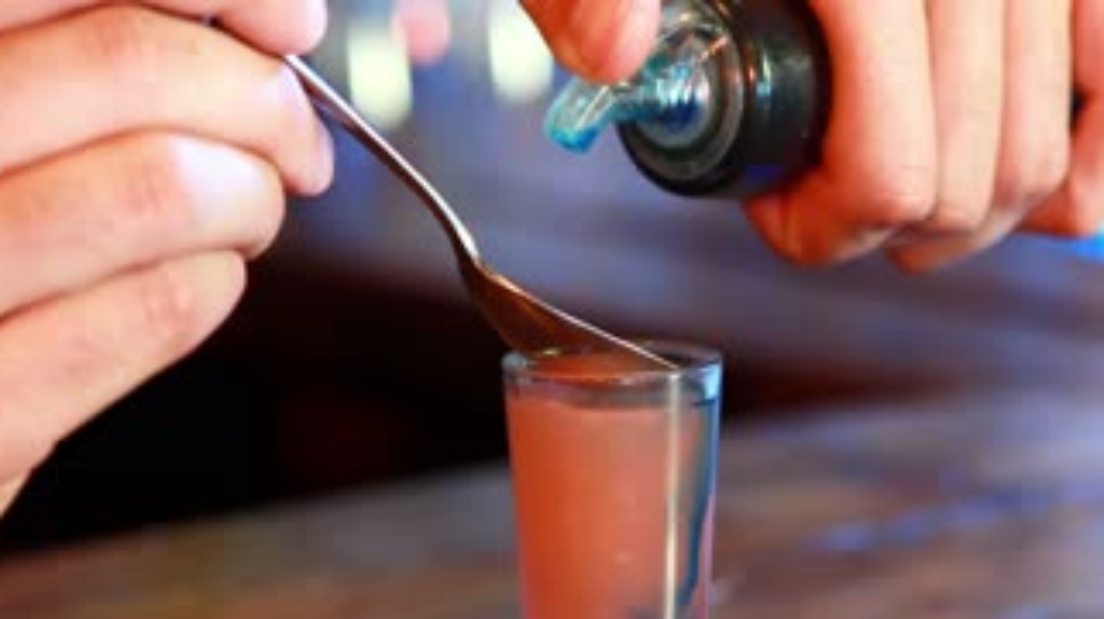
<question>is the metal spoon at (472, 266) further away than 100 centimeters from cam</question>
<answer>no</answer>
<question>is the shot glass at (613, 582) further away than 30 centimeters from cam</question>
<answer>yes</answer>
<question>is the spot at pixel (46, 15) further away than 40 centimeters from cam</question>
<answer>yes</answer>
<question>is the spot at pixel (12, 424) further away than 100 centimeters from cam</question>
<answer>no</answer>
